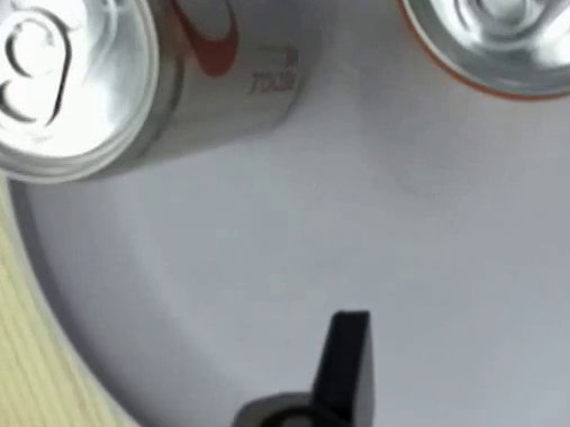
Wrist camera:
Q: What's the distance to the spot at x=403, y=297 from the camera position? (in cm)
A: 28.1 cm
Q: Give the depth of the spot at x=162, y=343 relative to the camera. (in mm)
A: 305 mm
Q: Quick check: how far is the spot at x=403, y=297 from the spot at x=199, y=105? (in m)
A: 0.116 m
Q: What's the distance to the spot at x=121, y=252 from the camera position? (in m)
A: 0.302 m
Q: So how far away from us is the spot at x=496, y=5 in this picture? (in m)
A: 0.157 m
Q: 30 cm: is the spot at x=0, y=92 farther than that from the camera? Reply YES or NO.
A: NO
